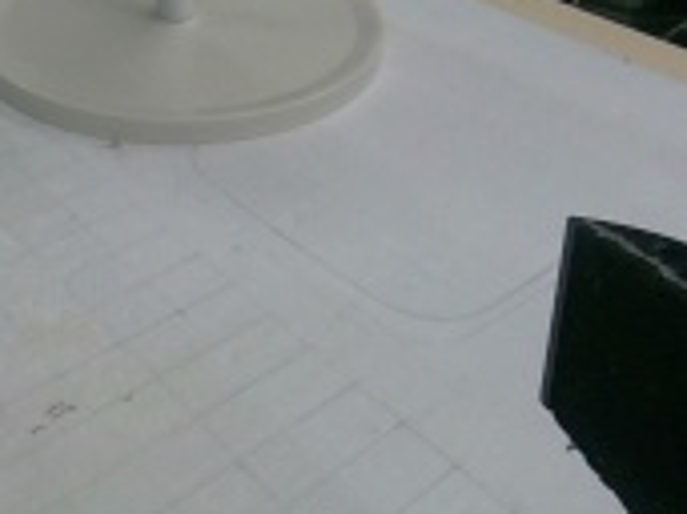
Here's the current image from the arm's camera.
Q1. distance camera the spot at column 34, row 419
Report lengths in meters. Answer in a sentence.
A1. The estimated depth of the spot at column 34, row 419 from the camera is 0.250m.

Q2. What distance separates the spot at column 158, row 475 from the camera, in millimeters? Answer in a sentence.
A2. The spot at column 158, row 475 appears at a camera distance of 242mm.

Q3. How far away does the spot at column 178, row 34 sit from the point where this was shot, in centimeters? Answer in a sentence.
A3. The spot at column 178, row 34 sits 42.8cm from the camera.

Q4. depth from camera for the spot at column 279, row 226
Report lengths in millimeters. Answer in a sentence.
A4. The range from the camera to the spot at column 279, row 226 is 335mm.

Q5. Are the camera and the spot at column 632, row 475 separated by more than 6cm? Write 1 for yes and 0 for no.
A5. 1

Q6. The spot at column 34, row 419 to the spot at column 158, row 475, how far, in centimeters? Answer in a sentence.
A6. The spot at column 158, row 475 lies at a distance from the spot at column 34, row 419 of about 4.3cm.

